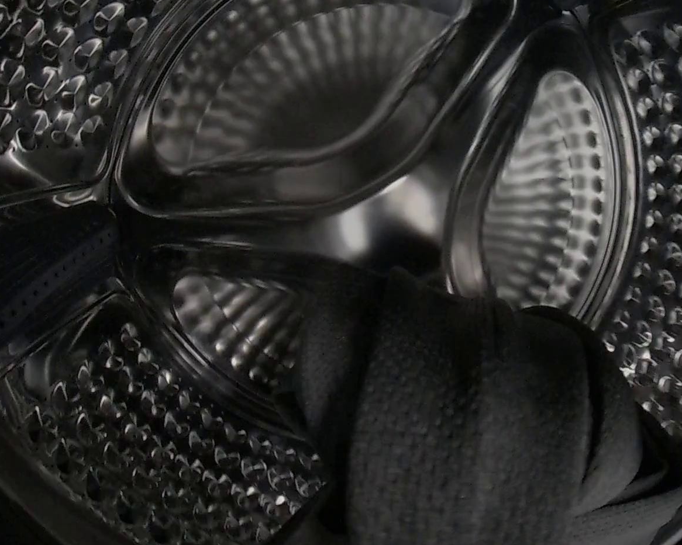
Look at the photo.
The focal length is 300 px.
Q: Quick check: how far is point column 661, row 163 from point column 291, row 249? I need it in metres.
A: Just about 0.334 m.
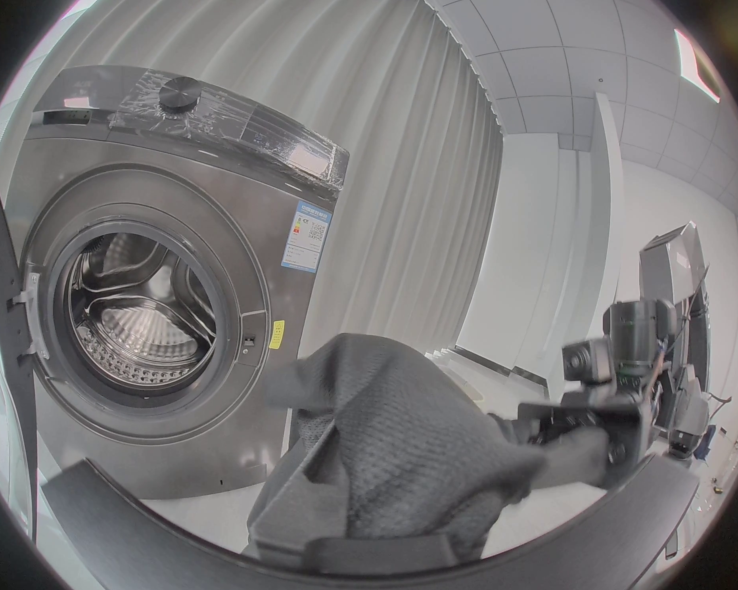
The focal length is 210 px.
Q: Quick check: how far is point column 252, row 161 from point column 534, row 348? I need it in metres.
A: Just about 2.664 m.
